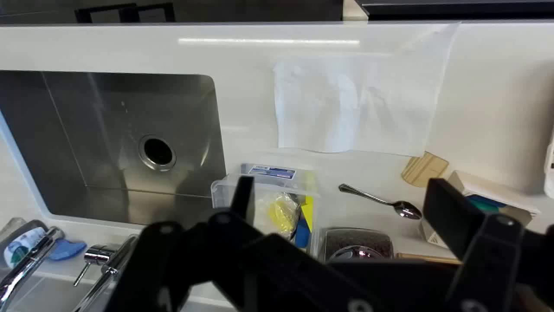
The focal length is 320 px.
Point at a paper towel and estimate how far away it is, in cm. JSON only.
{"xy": [356, 99], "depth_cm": 55.5}
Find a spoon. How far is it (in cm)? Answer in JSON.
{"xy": [407, 210], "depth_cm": 63.8}
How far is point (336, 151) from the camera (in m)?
0.613
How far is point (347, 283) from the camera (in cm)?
7.6
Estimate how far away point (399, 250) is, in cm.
70.0
